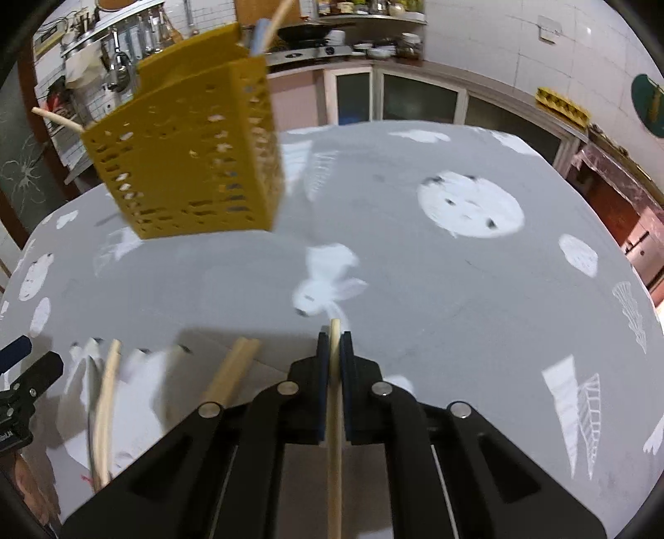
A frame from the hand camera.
1. Does the point at column 398, row 84 sit beyond the 20 inches mark from the camera?
yep
2. Tell me which of the point at column 294, row 163 and the point at column 321, row 481 is more distant from the lens.
point at column 294, row 163
3. Range to the point at column 285, row 144, in inches? A rough figure will do. Digits only.
11
